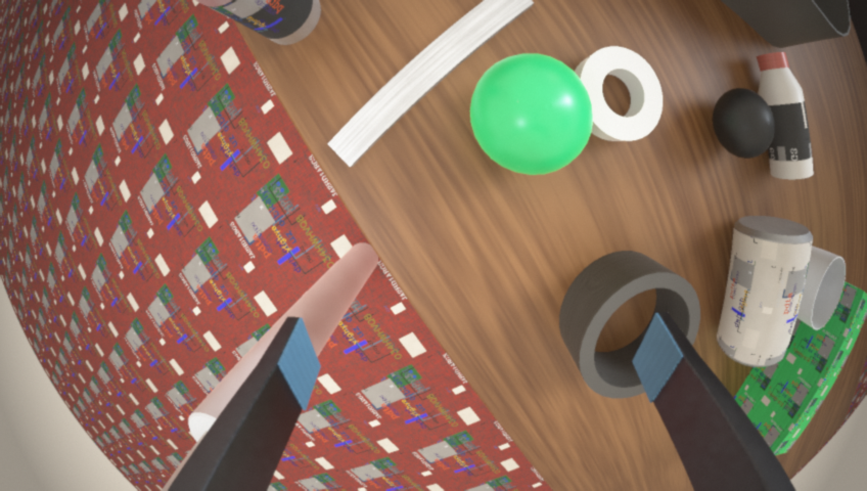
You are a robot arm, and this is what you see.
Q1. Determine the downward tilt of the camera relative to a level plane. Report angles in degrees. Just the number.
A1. 74

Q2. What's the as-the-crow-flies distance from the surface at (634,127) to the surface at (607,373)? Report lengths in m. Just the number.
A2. 0.17

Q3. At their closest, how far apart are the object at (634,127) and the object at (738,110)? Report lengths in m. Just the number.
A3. 0.05

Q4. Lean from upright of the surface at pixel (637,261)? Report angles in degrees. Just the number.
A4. 0

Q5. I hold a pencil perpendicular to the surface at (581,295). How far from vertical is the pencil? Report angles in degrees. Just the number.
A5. 90

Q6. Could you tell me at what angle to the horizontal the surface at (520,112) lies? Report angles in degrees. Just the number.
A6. 23

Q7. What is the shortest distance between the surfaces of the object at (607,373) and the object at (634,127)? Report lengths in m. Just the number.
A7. 0.08

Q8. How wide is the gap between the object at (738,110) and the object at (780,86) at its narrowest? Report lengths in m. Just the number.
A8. 0.02

